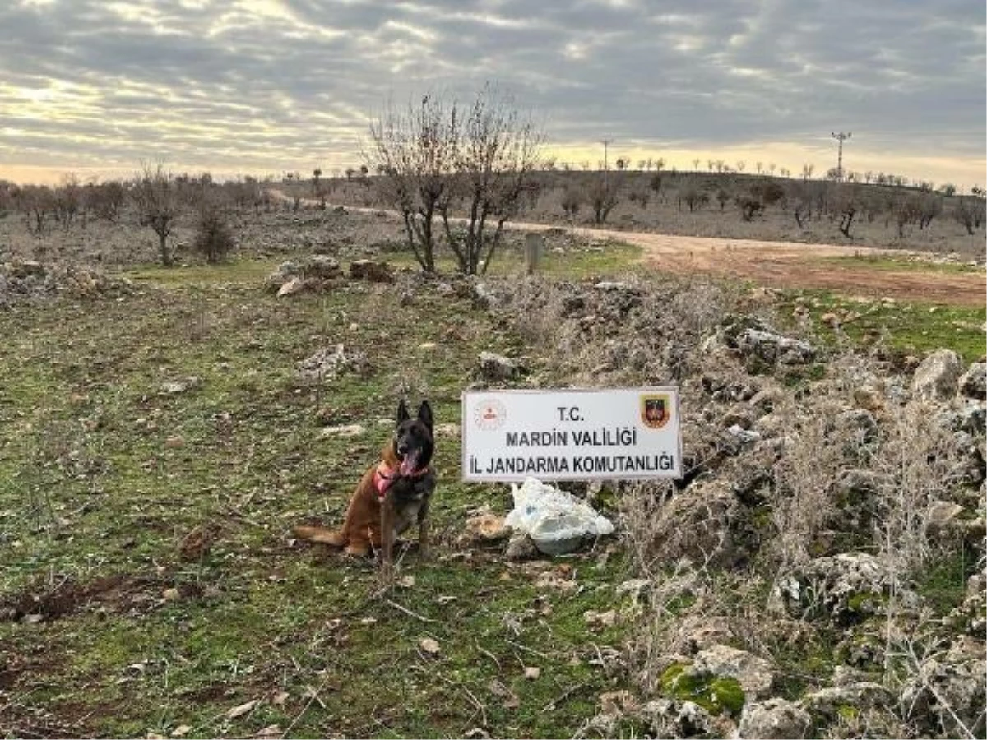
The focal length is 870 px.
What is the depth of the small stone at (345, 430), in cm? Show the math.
Edge pixels: (321, 433), (365, 429)
Actual size ≈ 40.0 cm
Apparent size = √((365 - 321)² + (433 - 429)²) = 44 px
Distance = focal length · actual size / apparent size = 870 · 40.0 / 44 = 790.9 cm
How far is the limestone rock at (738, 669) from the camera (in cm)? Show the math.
Edge pixels: (696, 654), (771, 689)
Actual size ≈ 32.7 cm
Apparent size = √((771 - 696)² + (689 - 654)²) = 83 px
Distance = focal length · actual size / apparent size = 870 · 32.7 / 83 = 342.8 cm
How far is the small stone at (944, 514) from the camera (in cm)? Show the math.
Edge pixels: (926, 511), (963, 511)
Actual size ≈ 18.8 cm
Apparent size = 963 - 926 = 37 px
Distance = focal length · actual size / apparent size = 870 · 18.8 / 37 = 442.1 cm
